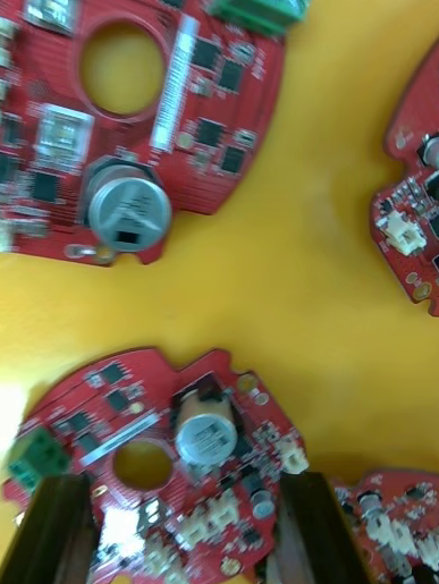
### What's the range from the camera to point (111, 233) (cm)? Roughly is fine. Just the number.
9

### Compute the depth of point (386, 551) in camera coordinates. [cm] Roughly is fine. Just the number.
17

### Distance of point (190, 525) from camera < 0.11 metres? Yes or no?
no

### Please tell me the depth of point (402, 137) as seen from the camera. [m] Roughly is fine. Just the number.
0.10

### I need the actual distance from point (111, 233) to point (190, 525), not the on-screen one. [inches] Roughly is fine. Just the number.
4

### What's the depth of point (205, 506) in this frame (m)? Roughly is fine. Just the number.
0.15

